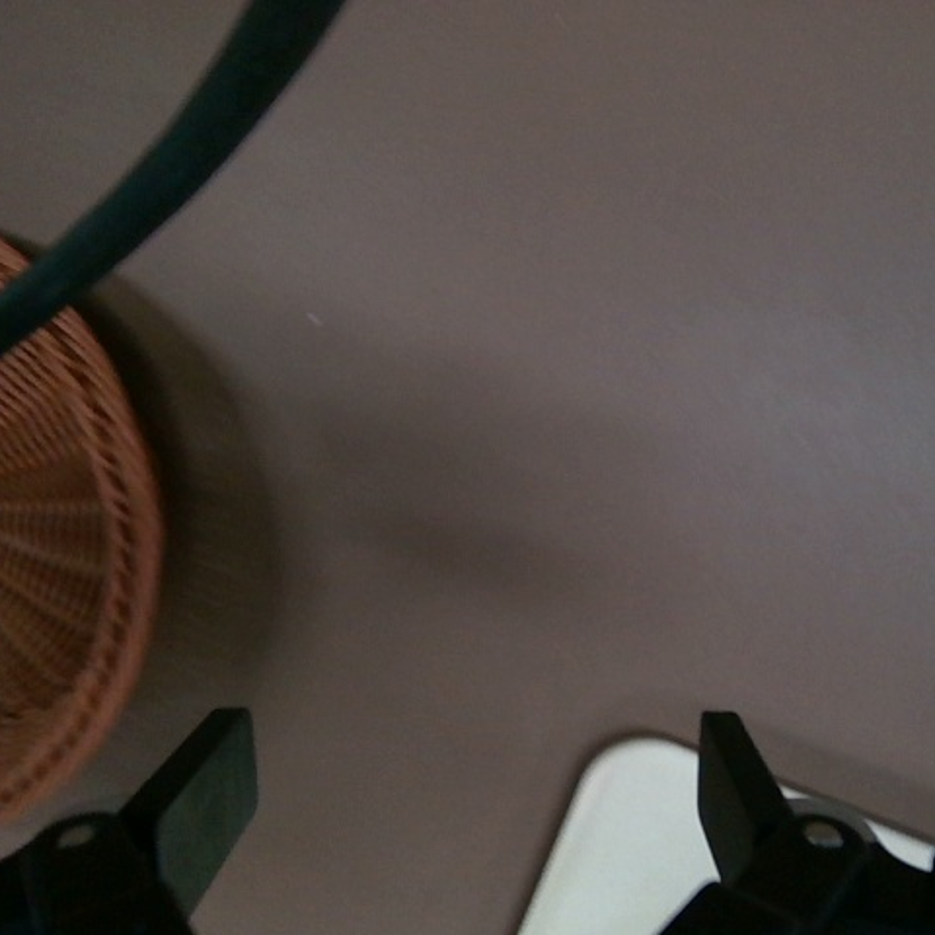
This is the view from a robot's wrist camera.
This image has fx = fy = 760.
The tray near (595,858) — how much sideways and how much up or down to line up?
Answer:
To aim the arm at the tray near (595,858), jog it 0.039 meters right and 0.157 meters down.
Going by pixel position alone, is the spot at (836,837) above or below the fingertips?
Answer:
The spot at (836,837) appears below the fingertips in the picture.
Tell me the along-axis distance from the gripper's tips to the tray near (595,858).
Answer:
In the gripper's forward direction, the gap from the tips to the tray near (595,858) measures 0.167 meters.
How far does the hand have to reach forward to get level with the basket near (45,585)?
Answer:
Depth-wise, along the approach, the basket near (45,585) lies in front of the fingers by 0.189 meters.
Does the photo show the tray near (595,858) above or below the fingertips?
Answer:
In the photo, the tray near (595,858) is below the fingertips.
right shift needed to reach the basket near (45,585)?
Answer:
No
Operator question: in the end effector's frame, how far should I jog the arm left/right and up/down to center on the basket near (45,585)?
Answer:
To line the gripper up with the basket near (45,585) in its own frame, it should move 0.219 meters left and 0.030 meters down.
